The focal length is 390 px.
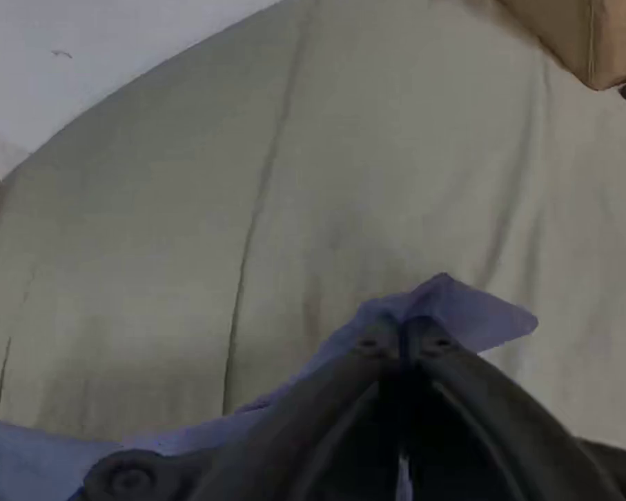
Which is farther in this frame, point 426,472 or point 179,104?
point 179,104

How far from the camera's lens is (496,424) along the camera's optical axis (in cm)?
6.6

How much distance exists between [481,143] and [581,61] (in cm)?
15.1

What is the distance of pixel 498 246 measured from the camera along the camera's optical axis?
0.29 meters

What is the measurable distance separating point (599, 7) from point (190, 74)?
0.72m

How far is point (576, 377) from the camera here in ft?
0.72

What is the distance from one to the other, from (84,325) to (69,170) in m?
0.45

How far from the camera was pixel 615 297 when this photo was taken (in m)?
0.23

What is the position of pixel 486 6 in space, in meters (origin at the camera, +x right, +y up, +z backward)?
(0.239, 0.345, -0.441)

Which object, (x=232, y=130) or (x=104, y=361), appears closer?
(x=104, y=361)

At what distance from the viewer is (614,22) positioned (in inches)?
9.35

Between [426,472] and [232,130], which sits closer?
[426,472]

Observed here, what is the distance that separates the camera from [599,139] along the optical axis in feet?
0.92

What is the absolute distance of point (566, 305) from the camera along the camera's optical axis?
9.53 inches

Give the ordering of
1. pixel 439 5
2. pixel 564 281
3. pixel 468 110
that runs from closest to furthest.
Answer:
pixel 564 281, pixel 468 110, pixel 439 5

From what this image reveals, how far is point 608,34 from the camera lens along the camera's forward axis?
0.820ft

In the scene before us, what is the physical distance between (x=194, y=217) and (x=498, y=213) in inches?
13.54

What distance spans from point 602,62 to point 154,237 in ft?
1.83

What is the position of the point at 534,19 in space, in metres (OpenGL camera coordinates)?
(0.267, 0.279, -0.366)

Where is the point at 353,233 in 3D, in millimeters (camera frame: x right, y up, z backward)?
(36, 15, -358)

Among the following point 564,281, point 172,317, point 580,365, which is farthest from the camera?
point 172,317

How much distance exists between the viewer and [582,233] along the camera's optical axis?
10.10 inches

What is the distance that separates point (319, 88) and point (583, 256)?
38.7 centimetres
